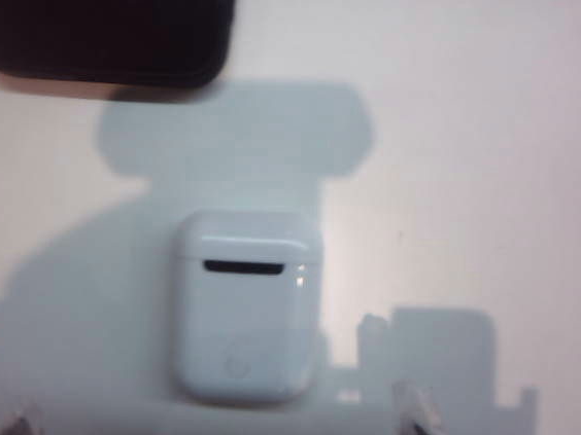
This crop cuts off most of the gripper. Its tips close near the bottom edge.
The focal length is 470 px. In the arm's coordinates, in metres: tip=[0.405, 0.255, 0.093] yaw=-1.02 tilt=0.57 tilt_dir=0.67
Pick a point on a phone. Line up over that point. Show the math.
Phone: at (170, 43)
Where the gripper would land: (235, 384)
Gap right in the picture ~ -0.022 m
Gap up in the picture ~ 0.097 m
Picture right, in the arm's axes = (cos(yaw), sin(yaw)) = (cos(-1.02), sin(-1.02)) = (0.523, -0.852)
Picture up, in the arm's axes = (-sin(yaw), cos(yaw)) = (0.852, 0.523)
Move = gap right * picture right + gap up * picture up = -0.022 * (0.523, -0.852) + 0.097 * (0.852, 0.523) = (0.071, 0.069) m
Goal = tip + move = (0.405, 0.255) + (0.071, 0.069) = (0.476, 0.324) m
Distance to move = sqrt(0.071**2 + 0.069**2) = 0.099 m
Already lined up (within 0.02 m)? 0.099 >= 0.02, so no
